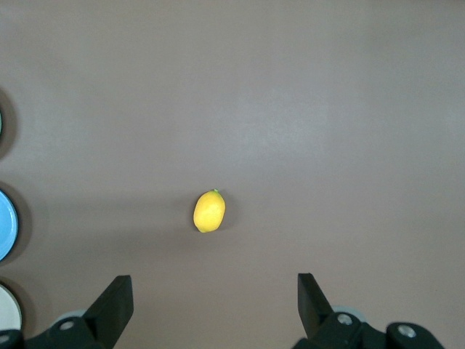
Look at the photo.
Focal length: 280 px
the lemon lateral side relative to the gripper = left
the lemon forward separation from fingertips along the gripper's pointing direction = 39 centimeters
